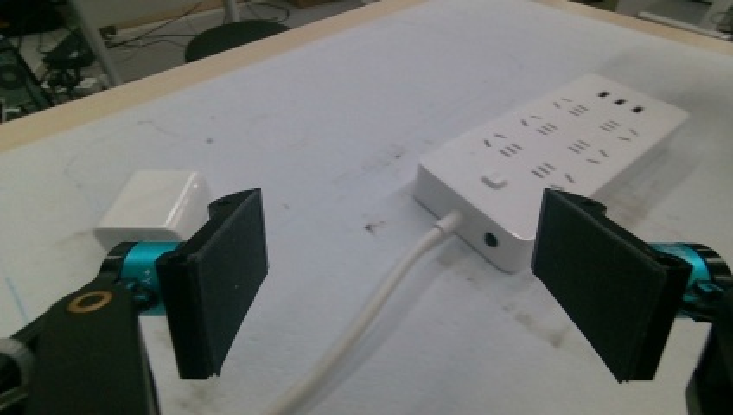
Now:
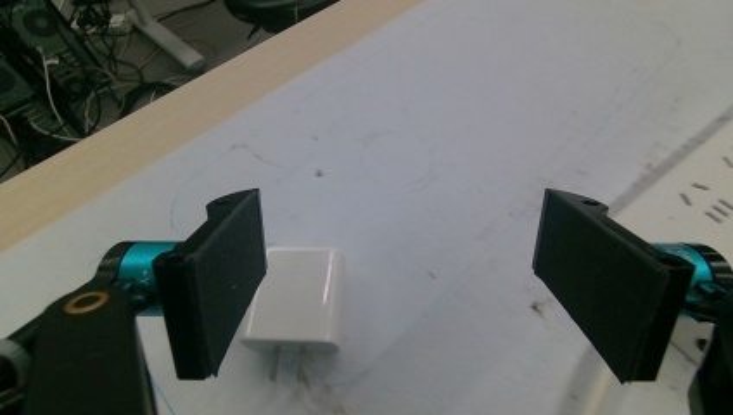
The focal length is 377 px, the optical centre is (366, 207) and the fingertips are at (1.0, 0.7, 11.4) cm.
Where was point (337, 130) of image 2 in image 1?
[234, 113]
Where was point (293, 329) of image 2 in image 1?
[139, 220]
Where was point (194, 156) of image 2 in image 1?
[103, 128]
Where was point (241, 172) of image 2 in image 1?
[142, 139]
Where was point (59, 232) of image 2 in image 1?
out of view
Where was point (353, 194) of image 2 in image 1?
[234, 154]
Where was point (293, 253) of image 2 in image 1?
[157, 176]
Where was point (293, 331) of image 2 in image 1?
[139, 221]
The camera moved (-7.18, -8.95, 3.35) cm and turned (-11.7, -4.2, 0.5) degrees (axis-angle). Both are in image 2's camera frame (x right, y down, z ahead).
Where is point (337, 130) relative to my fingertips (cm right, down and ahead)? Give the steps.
In image 1: (234, 113)
Lens distortion: small
With the camera's turn undone = (234, 113) rotated by (11.7, 4.2, -0.5) degrees = (255, 30)
Disparity in y = 30 - 130 = -100 px
Pixels from centre = 30 - 207 = -177 px
Depth = (focal length * move down - pixels from centre * move ahead) / disparity = (377 * (-8.95) - (-177) * 3.35) / (-100) = (-3374.15 - (-592.95)) / (-100) = -2781.2 / (-100) = 27.8 cm
Right of the camera = (x - centre x) * depth / focal length = (337 - 366) * 27.8 / 377 = -2.1 cm
Down from the camera = (y - centre y) * depth / focal length = (130 - 207) * 27.8 / 377 = -5.7 cm
Offset = (right, down, depth) - fingertips = (-2.1, -5.7, 27.8) - (1.0, 0.7, 11.4) = (-3.1, -6.4, 16.4) cm
Would closing now pinch that exact spot? no
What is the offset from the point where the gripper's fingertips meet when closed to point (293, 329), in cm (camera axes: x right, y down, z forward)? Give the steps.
In image 1: (139, 220)
Lens distortion: small
With the camera's turn undone = (139, 220) rotated by (11.7, 4.2, -0.5) degrees = (172, 145)
Disparity in y = 145 - 329 = -184 px
Pixels from centre = 145 - 207 = -62 px
Depth = (focal length * move down - pixels from centre * move ahead) / disparity = (377 * (-8.95) - (-62) * 3.35) / (-184) = (-3374.15 - (-207.7)) / (-184) = -3166.45 / (-184) = 17.2 cm
Right of the camera = (x - centre x) * depth / focal length = (293 - 366) * 17.2 / 377 = -3.3 cm
Down from the camera = (y - centre y) * depth / focal length = (329 - 207) * 17.2 / 377 = 5.6 cm
Offset = (right, down, depth) - fingertips = (-3.3, 5.6, 17.2) - (1.0, 0.7, 11.4) = (-4.3, 4.9, 5.8) cm
Would closing now pinch that exact spot? no
